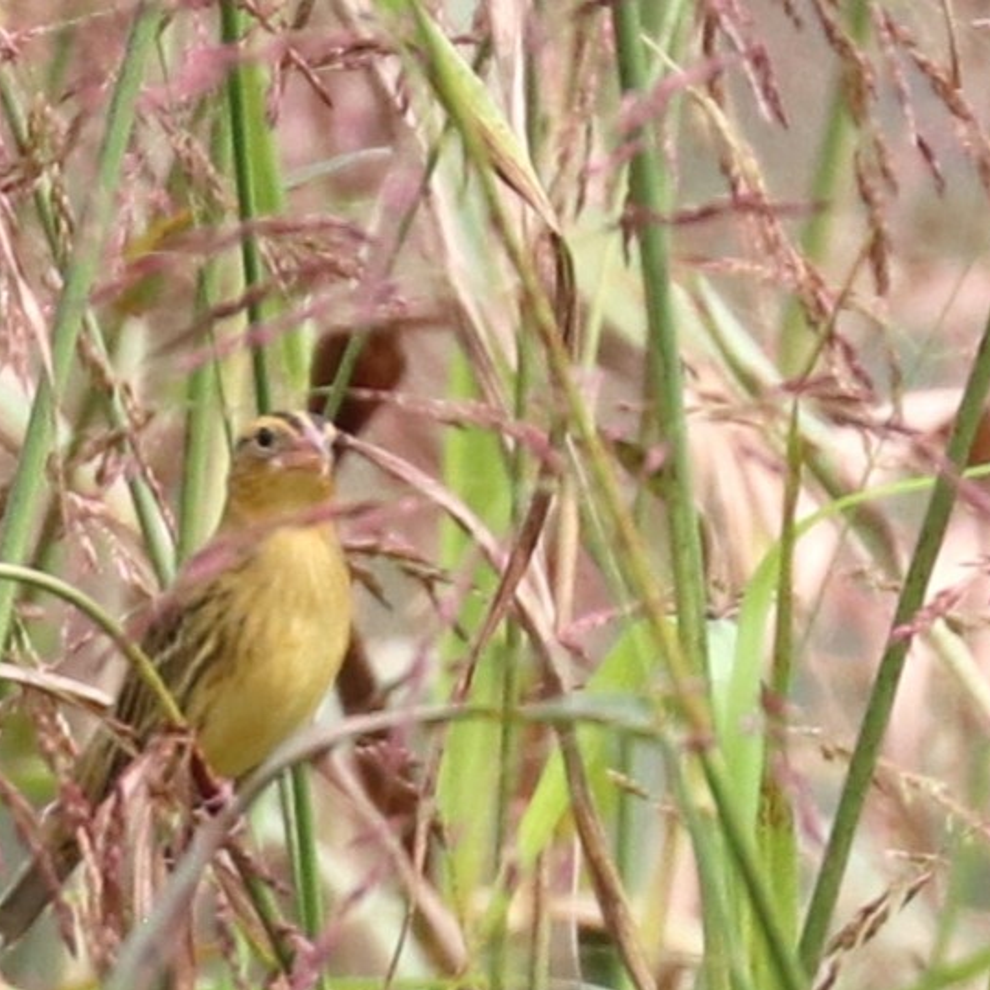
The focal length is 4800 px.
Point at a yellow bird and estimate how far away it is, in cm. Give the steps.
Location: (223, 641)
Endpoints: (13, 943), (335, 435)
Apparent span = sqrt((335 - 13)**2 + (943 - 435)**2) = 601 px
True span ~ 15.0 cm
Depth = focal length * true span / apparent span = 4800 * 15.0 / 601 = 119.8 cm
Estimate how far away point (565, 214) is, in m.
0.826
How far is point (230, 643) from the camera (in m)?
1.217
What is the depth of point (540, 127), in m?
0.822
